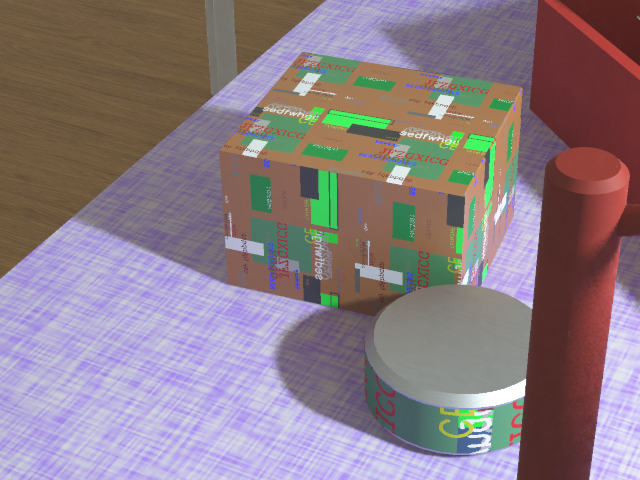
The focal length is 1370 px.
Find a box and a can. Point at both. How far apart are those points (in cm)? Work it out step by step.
Box: pixel (369, 183), depth ~ 63.0 cm
Can: pixel (449, 368), depth ~ 58.7 cm
Offset in the image plane ~ 8.7 cm
Depth offset = 63.0 - 58.7 = 4.3 cm
Total distance = sqrt(offset in the image plane**2 + depth offset**2) = sqrt(8.7**2 + 4.3**2) = 9.7 cm
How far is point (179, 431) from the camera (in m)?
0.609
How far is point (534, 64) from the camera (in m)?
0.822
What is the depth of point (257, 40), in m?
2.561
